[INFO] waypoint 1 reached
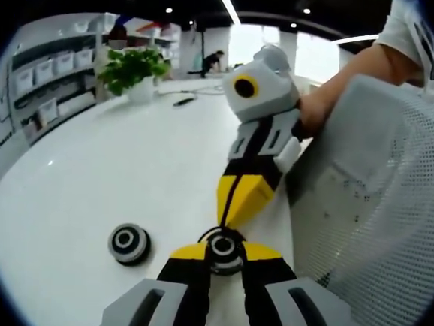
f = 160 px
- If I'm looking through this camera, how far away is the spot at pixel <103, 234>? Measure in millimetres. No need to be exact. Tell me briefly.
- I'd estimate 135 mm.
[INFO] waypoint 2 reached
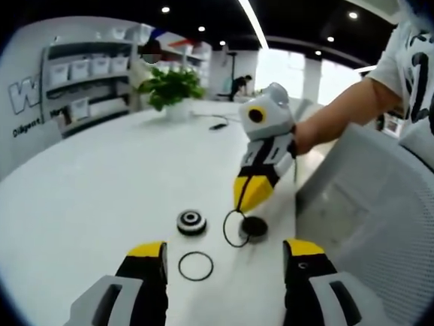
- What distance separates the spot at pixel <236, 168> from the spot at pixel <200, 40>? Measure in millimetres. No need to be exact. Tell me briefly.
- Roughly 4601 mm in a straight line.
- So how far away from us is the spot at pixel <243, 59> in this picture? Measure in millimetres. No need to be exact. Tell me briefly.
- Its depth is about 4286 mm.
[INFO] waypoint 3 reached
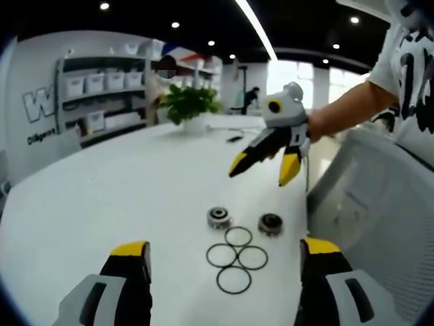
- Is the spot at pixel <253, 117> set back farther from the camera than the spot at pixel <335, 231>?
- Yes
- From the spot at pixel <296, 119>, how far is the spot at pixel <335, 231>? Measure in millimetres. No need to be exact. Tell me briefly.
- Straight line: 210 mm.
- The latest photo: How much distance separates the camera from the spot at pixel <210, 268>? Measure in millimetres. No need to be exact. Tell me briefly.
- About 179 mm from the camera.
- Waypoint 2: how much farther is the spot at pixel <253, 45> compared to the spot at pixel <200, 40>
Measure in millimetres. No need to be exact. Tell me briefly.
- The spot at pixel <253, 45> is 562 mm farther back.
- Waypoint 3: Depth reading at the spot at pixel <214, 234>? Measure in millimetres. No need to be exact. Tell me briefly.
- I'd estimate 238 mm.
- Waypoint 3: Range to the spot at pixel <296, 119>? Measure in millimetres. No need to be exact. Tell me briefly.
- The depth is 245 mm.
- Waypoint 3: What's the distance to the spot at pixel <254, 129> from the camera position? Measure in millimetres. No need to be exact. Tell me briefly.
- About 1029 mm from the camera.
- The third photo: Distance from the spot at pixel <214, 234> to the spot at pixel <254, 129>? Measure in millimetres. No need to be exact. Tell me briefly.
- I get 898 mm.
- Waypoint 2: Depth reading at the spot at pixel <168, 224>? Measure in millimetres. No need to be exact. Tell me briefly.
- Depth: 226 mm.
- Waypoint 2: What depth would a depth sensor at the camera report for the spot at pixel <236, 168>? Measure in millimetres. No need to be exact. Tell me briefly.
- 389 mm, roughly.
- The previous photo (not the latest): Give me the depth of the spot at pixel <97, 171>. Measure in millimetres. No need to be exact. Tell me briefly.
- Depth: 353 mm.
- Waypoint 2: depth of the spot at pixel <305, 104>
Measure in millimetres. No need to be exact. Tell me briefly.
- 873 mm.
